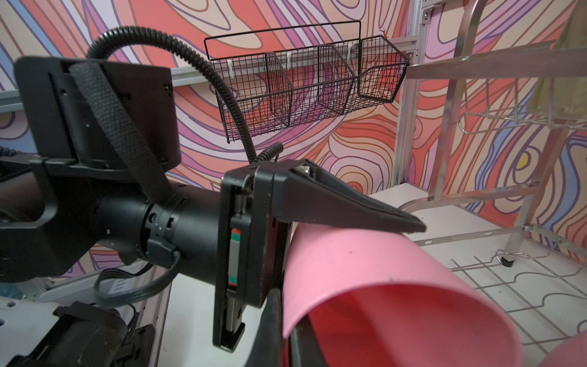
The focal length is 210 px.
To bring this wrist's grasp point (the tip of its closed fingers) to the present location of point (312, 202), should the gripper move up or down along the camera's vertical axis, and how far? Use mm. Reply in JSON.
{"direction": "up", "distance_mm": 42}

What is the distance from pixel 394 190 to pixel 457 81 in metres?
0.44

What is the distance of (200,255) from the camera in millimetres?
116

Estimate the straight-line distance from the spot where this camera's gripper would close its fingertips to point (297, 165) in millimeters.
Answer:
65

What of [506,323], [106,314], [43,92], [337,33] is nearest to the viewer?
[506,323]

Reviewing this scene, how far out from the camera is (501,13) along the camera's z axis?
408 millimetres

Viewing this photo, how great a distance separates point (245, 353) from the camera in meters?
0.31

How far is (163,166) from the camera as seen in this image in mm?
129

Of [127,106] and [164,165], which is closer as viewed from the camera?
[127,106]

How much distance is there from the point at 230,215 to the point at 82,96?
0.09 m

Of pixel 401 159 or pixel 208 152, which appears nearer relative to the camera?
pixel 208 152

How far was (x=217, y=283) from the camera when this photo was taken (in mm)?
109

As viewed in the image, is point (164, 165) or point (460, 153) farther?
point (460, 153)

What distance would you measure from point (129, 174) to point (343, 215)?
0.12 metres

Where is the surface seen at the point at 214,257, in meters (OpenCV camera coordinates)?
(-0.037, 0.039, 0.114)

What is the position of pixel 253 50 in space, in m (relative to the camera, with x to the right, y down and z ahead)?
(-0.061, -0.267, 0.443)

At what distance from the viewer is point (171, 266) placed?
117 millimetres

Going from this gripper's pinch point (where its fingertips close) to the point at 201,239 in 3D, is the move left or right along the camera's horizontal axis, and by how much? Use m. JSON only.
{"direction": "left", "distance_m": 0.044}

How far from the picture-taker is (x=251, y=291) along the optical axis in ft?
0.34

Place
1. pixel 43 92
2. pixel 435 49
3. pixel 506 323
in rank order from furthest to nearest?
pixel 435 49 > pixel 43 92 > pixel 506 323

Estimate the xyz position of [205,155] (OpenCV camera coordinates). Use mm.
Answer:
(-184, -62, 500)

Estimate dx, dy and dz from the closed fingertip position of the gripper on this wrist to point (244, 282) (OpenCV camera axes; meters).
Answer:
(-0.018, -0.004, 0.009)

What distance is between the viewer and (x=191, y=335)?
34.1 centimetres

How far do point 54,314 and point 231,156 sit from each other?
379mm

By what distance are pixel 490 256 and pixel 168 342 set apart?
0.60m

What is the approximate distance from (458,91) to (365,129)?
370 mm

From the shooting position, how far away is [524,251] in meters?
0.39
